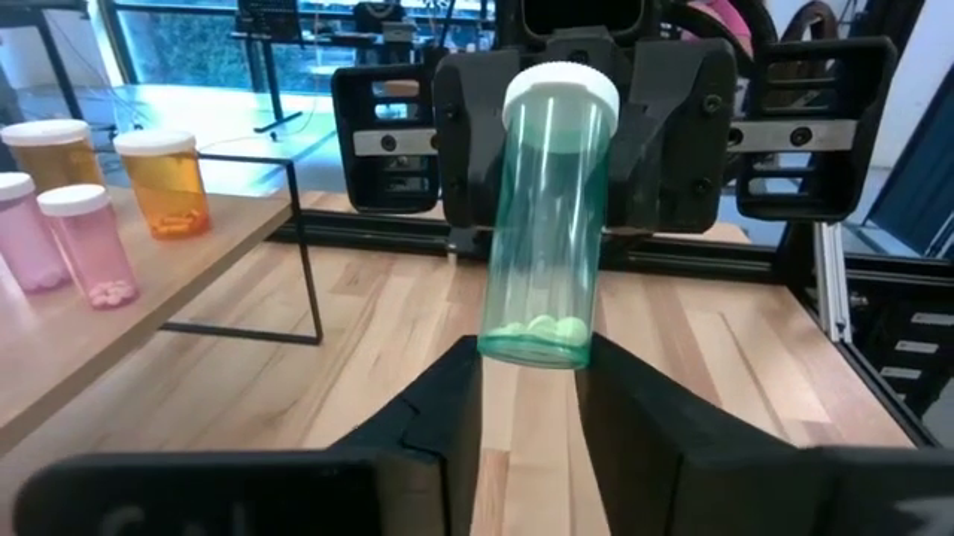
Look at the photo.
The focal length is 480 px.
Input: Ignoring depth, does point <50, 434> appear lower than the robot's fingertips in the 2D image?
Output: Yes.
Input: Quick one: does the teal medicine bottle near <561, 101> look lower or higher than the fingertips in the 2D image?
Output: In the 2D image, the teal medicine bottle near <561, 101> appears higher than the fingertips.
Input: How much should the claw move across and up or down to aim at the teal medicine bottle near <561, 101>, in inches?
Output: Go 0.3 inches to the right and 2.1 inches up.
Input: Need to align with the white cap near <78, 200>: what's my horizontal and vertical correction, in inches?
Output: 8.1 inches to the left and 0.4 inches up.
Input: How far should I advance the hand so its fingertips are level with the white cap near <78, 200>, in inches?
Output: About 5.2 inches, forward only.
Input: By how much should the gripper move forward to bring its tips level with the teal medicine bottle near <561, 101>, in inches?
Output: 0.5 inches.
